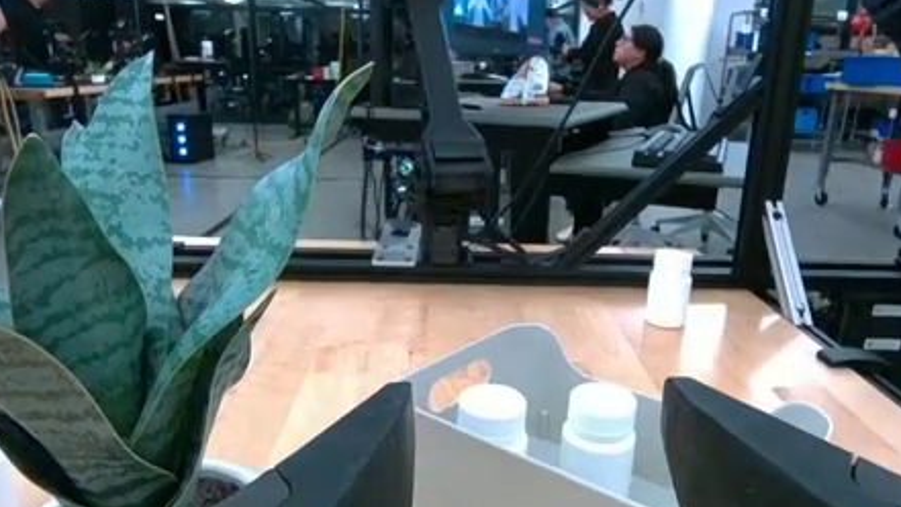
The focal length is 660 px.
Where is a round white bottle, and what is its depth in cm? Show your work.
Pixel: (597, 450)
Endpoints: (562, 434), (635, 442)
Span in pixels = √((635 − 562)² + (442 − 434)²) = 73 px
True span ≈ 3.9 cm
Distance = focal length × true span ÷ span in pixels = 660 × 3.9 ÷ 73 = 35.3 cm
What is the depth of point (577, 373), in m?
0.420
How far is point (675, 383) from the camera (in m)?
0.102
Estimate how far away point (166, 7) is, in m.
4.590
